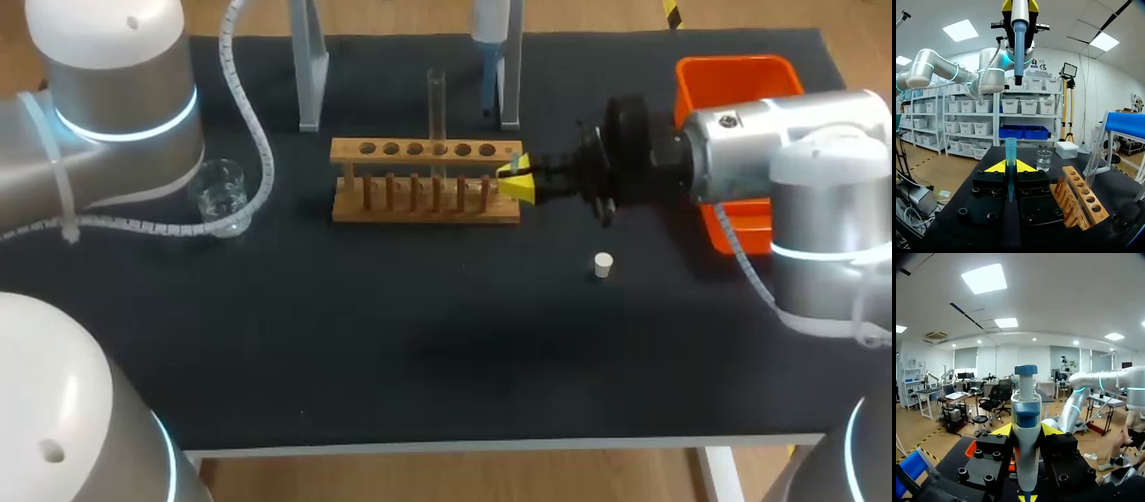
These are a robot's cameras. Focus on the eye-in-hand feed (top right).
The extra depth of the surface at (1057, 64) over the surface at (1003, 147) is 1.5 m.
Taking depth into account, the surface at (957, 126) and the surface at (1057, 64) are 2.7 m apart.
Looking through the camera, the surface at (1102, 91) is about 2.3 m away.
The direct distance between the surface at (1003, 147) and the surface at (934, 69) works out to 0.6 m.
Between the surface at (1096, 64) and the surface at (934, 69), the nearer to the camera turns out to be the surface at (934, 69).
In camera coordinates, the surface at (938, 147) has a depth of 1.9 m.
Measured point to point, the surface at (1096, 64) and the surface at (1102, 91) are 0.8 m apart.
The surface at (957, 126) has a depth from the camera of 2.0 m.
